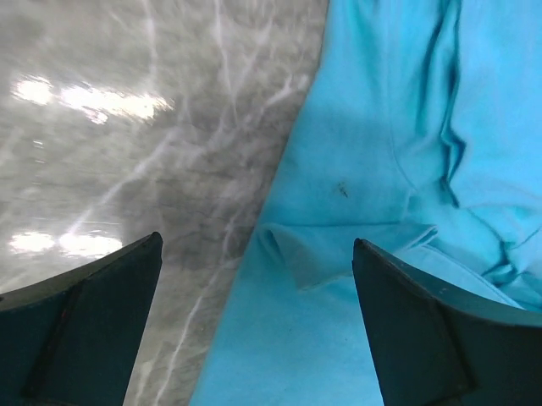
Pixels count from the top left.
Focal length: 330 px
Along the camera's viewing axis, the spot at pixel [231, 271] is 19.2 cm out.
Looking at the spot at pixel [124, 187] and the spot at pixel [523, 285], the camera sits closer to the spot at pixel [124, 187].
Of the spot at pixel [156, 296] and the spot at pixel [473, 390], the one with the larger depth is the spot at pixel [156, 296].
